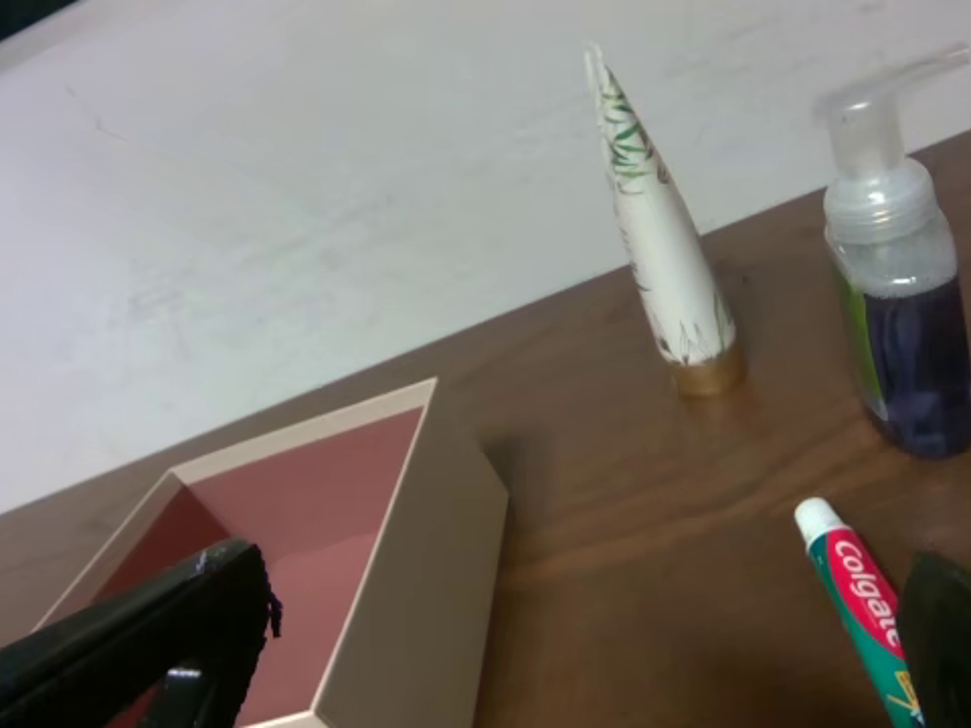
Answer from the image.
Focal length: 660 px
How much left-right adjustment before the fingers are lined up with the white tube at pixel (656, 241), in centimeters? It comes to 4.2 centimeters right.
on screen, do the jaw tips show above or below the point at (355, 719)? In the picture, the jaw tips are above the point at (355, 719).
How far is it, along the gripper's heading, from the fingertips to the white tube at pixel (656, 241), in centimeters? 27.8 centimeters from the fingertips.
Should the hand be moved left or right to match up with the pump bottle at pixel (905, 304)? Right, judging by the image.
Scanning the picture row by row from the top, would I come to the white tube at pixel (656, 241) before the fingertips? Yes.
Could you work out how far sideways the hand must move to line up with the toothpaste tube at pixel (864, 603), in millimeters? My estimate is 104 millimeters right.
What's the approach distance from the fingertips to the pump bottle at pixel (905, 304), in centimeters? The pump bottle at pixel (905, 304) is 17.4 centimeters ahead.
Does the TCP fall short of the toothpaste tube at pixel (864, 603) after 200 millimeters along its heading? no
